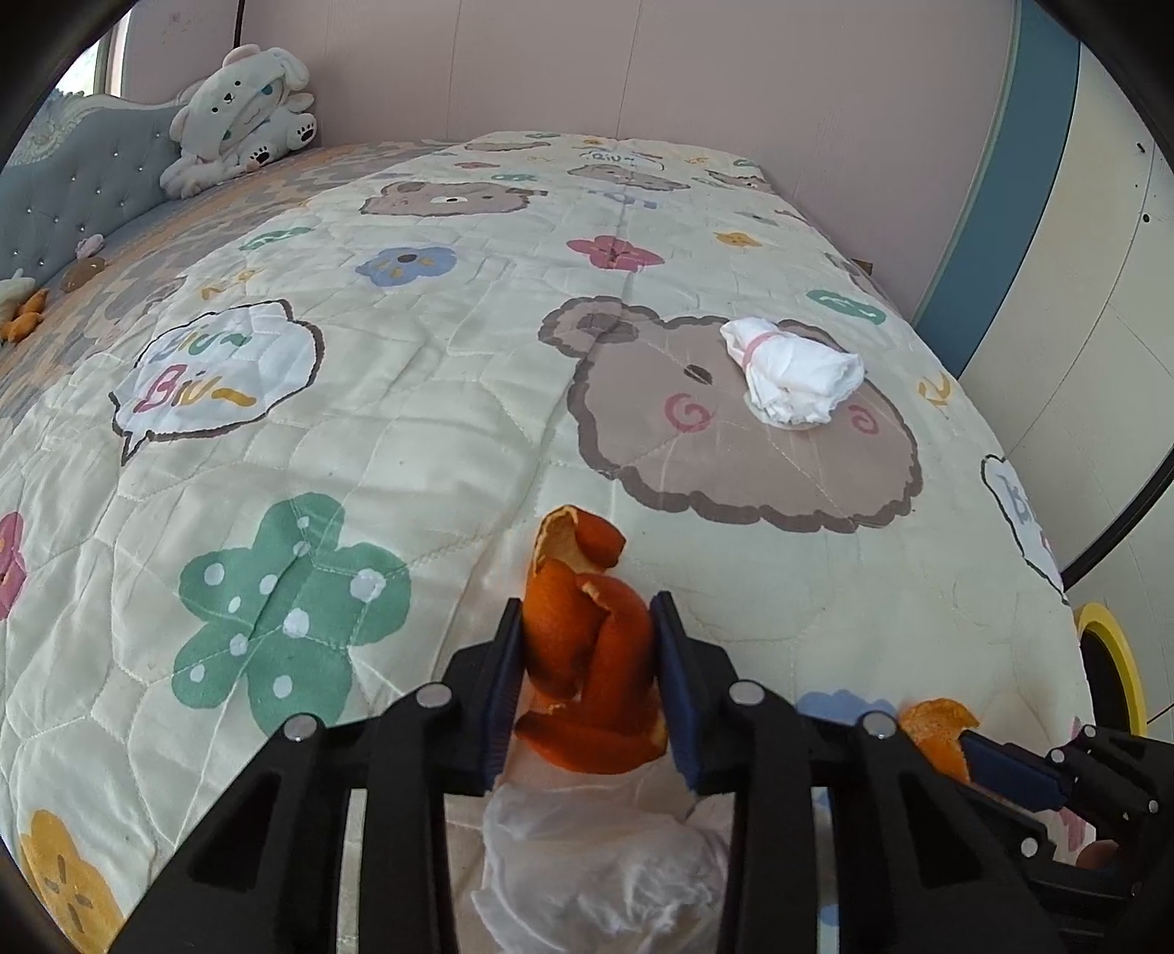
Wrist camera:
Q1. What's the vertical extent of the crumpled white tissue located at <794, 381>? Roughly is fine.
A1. ~43 millimeters

